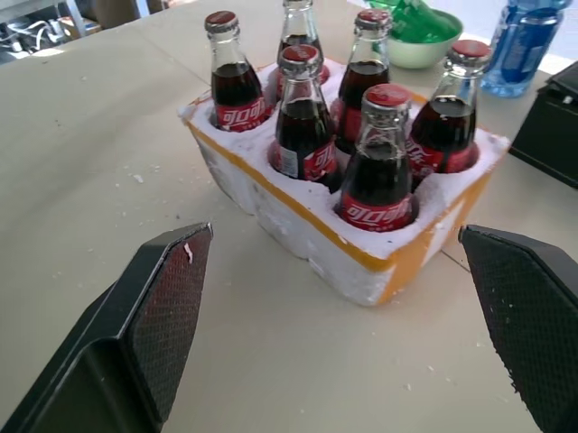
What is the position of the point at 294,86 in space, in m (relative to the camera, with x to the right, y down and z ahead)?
(0.008, -0.091, 0.250)

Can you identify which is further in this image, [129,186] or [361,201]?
[129,186]

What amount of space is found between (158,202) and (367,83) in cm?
26.8

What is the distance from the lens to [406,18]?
536 mm

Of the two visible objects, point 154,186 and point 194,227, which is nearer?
point 194,227

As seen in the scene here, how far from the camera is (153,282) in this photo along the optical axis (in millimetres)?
67

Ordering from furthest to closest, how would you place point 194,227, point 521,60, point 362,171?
point 521,60 > point 362,171 > point 194,227

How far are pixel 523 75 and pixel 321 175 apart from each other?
40.9cm

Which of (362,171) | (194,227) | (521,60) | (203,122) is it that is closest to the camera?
(194,227)

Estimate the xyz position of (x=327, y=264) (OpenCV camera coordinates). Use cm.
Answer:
(3.5, 4.0, 29.3)

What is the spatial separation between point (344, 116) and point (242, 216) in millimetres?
157

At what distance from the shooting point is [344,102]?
0.302m

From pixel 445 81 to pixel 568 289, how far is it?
0.226 meters

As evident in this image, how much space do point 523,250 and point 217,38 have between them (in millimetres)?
273

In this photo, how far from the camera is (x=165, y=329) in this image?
6.9cm

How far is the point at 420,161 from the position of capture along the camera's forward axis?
0.274 m

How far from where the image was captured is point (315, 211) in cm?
25.6

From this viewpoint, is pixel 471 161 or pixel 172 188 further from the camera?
pixel 172 188

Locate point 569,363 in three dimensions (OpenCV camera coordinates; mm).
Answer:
(50, 26, 61)

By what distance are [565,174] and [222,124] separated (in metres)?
0.384

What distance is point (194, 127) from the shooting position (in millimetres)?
332

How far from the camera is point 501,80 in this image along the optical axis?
1.674 ft

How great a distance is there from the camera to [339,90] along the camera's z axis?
311mm
